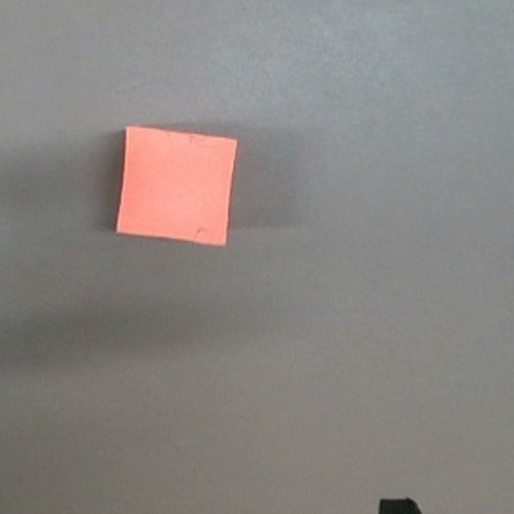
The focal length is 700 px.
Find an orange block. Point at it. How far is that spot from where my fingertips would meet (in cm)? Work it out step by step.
Where the fingertips would meet: pixel (173, 513), depth ≈ 16.4 cm
Orange block: pixel (176, 172), depth ≈ 40.3 cm
Forward = object depth - fingertip depth = 40.3 - 16.4 = 23.9 cm
Right of the fingertips ≈ -1.4 cm
Down from the fingertips ≈ -10.9 cm
Straight-line distance = sqrt(forward^2 + right^2 + down^2) = sqrt(23.9^2 + (-1.4)^2 + (-10.9)^2) = 26.3 cm
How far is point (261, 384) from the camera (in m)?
0.479
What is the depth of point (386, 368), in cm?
47.7
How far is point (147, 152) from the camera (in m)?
0.400
